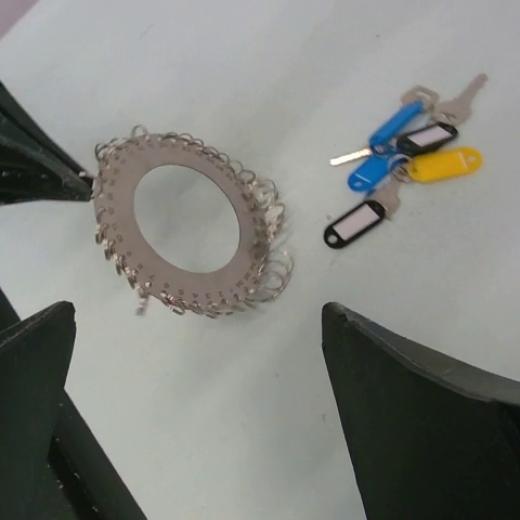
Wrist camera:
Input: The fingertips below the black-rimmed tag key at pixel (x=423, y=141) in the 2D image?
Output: yep
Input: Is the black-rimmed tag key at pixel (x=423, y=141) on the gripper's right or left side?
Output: right
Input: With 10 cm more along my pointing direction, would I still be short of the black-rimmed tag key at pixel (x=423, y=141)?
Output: yep
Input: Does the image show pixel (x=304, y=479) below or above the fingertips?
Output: below
